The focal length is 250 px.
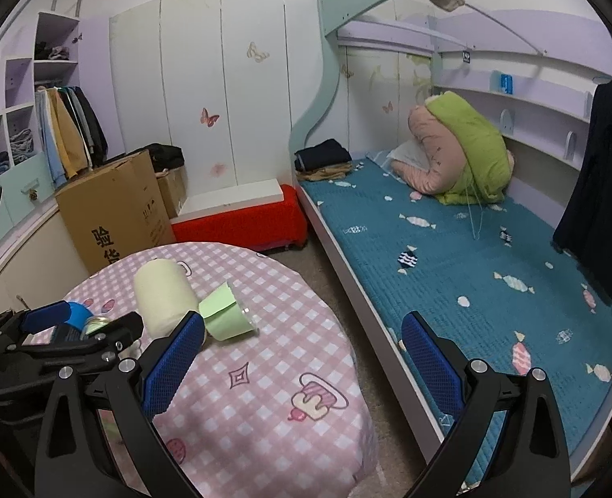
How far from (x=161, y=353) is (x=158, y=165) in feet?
4.62

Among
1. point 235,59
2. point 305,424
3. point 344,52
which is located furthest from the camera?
point 344,52

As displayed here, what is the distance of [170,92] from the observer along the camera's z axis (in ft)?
3.77

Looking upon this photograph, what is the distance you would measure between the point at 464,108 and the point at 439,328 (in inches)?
46.14

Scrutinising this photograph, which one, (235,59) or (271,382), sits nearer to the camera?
(271,382)

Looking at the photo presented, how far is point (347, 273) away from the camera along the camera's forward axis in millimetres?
854

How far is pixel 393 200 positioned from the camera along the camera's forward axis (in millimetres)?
1157

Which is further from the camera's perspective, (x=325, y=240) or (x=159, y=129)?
(x=159, y=129)

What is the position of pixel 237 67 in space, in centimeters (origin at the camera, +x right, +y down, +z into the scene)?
(-41.8, -109.9, 118.2)

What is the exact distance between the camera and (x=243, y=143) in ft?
4.83

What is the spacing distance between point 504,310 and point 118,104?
85.77 inches

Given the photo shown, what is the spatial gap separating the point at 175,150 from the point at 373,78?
4.522 feet

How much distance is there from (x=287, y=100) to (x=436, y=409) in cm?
166.0

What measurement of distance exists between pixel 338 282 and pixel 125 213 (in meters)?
1.09

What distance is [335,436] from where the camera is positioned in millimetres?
169

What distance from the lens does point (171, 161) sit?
1.23 metres

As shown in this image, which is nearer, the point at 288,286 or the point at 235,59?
the point at 288,286

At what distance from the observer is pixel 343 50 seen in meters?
1.23

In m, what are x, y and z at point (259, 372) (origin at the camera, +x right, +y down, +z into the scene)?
(-0.048, 0.126, 0.230)

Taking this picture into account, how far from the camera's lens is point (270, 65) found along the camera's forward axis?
1220 mm

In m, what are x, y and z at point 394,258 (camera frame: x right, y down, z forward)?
(0.298, 0.031, 0.801)

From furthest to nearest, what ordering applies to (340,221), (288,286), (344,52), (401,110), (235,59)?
1. (401,110)
2. (344,52)
3. (235,59)
4. (340,221)
5. (288,286)

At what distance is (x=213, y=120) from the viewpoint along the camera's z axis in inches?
52.66
